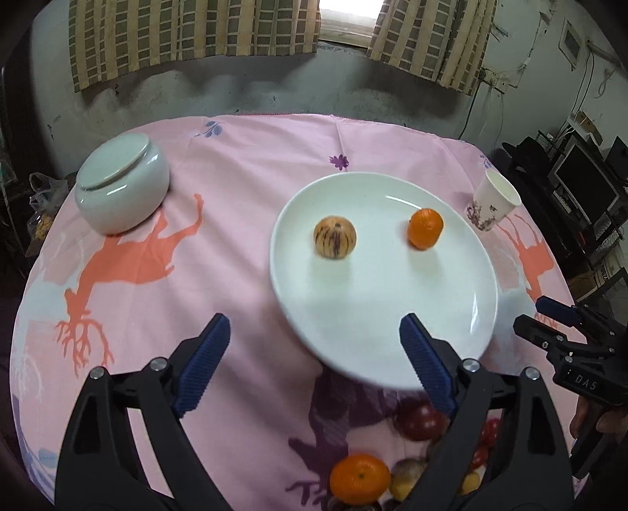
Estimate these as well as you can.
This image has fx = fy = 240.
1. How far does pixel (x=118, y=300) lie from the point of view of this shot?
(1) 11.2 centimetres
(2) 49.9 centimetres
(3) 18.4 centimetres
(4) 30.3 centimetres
(3)
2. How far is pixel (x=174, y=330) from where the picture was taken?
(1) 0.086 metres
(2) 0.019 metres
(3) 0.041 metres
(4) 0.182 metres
(4)
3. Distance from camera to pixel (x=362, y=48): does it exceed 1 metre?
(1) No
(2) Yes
(1)
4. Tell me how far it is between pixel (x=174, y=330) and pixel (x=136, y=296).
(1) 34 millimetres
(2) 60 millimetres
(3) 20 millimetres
(2)
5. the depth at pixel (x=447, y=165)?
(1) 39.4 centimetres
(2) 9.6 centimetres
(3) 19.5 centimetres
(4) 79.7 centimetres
(1)
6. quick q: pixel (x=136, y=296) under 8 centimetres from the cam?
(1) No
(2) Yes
(1)
